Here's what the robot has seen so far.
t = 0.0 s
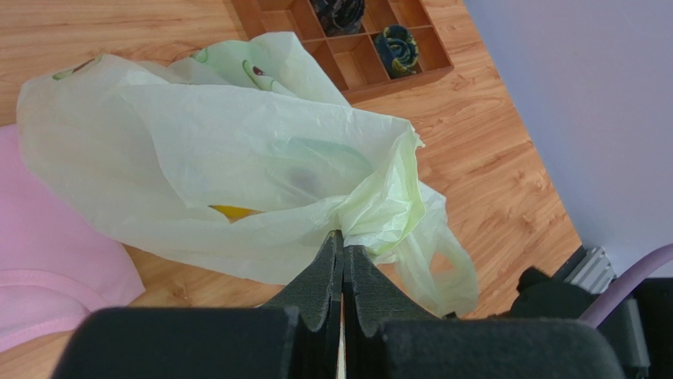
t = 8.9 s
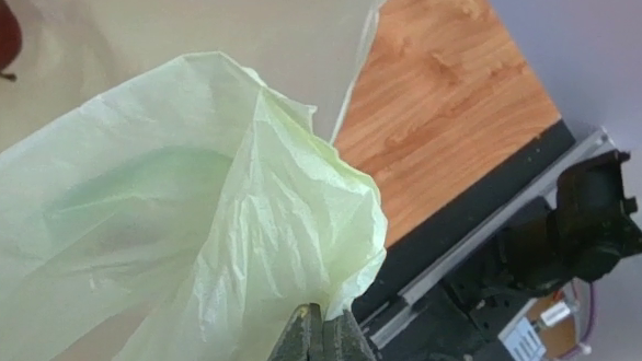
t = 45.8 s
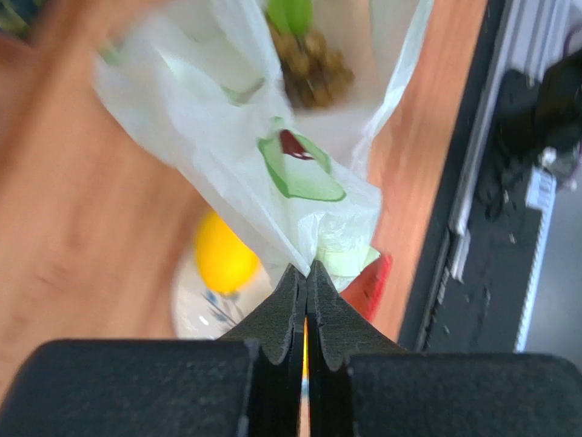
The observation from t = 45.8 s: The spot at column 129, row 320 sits 400 millimetres from the camera.
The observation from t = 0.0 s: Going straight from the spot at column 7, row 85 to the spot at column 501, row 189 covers 746 millimetres.
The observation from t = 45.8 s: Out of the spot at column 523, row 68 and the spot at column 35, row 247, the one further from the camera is the spot at column 523, row 68.
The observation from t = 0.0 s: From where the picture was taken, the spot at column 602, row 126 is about 760 millimetres away.
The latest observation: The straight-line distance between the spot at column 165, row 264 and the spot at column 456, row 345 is 346 millimetres.
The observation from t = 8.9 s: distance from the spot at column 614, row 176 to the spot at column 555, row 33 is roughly 357 millimetres
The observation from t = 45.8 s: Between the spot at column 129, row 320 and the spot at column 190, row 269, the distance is 77 millimetres.
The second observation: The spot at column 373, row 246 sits 148 millimetres from the camera.
